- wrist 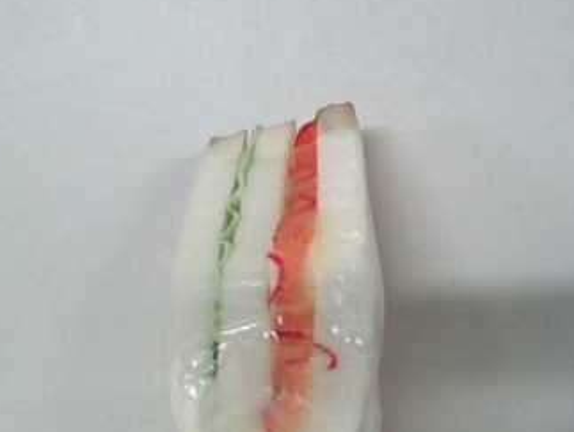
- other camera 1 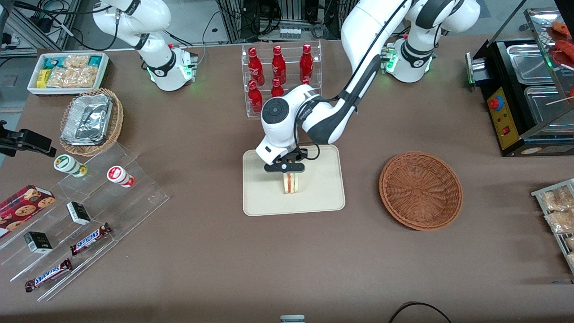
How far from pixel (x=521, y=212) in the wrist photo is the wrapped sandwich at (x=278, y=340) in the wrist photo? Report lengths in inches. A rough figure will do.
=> 5 inches
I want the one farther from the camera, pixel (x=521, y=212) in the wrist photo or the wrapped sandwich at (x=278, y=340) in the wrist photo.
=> Pixel (x=521, y=212) in the wrist photo
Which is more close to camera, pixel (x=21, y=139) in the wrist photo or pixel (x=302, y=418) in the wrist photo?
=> Pixel (x=302, y=418) in the wrist photo
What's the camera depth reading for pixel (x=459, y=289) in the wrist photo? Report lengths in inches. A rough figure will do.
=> 9 inches
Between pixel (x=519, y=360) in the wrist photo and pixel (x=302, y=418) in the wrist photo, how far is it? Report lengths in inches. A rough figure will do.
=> 5 inches
